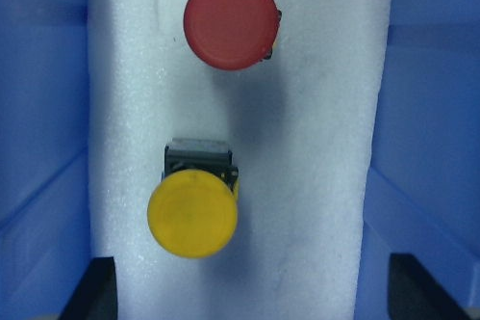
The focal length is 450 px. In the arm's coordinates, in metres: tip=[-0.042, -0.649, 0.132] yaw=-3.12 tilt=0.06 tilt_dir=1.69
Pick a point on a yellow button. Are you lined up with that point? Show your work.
Yellow button: pixel (193, 213)
Where the gripper would land: (241, 223)
Offset right in the picture ≈ -0.021 m
Offset up in the picture ≈ 0.005 m
Picture right, in the arm's axes = (cos(yaw), sin(yaw)) = (cos(-3.12), sin(-3.12)) = (-1.000, -0.022)
Picture up, in the arm's axes = (-sin(yaw), cos(yaw)) = (0.022, -1.000)
Move = offset right × picture right + offset up × picture up = -0.021 × (-1.000, -0.022) + 0.005 × (0.022, -1.000) = (0.021, -0.005) m
New position = tip + move = (-0.042, -0.649) + (0.021, -0.005) = (-0.021, -0.654) m
Length of the move = √(0.021² + (-0.005)²) = 0.022 m
Lined up (within 0.02 m)? 0.022 ≥ 0.02, so no
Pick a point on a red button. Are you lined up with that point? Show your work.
Red button: pixel (230, 20)
Where the gripper would land: (241, 223)
Offset right in the picture ≈ -0.005 m
Offset up in the picture ≈ 0.088 m
Picture right, in the arm's axes = (cos(yaw), sin(yaw)) = (cos(-3.12), sin(-3.12)) = (-1.000, -0.022)
Picture up, in the arm's axes = (-sin(yaw), cos(yaw)) = (0.022, -1.000)
Move = offset right × picture right + offset up × picture up = -0.005 × (-1.000, -0.022) + 0.088 × (0.022, -1.000) = (0.007, -0.088) m
New position = tip + move = (-0.042, -0.649) + (0.007, -0.088) = (-0.035, -0.737) m
Length of the move = √(0.007² + (-0.088)²) = 0.088 m
Lined up (within 0.02 m)? 0.088 ≥ 0.02, so no
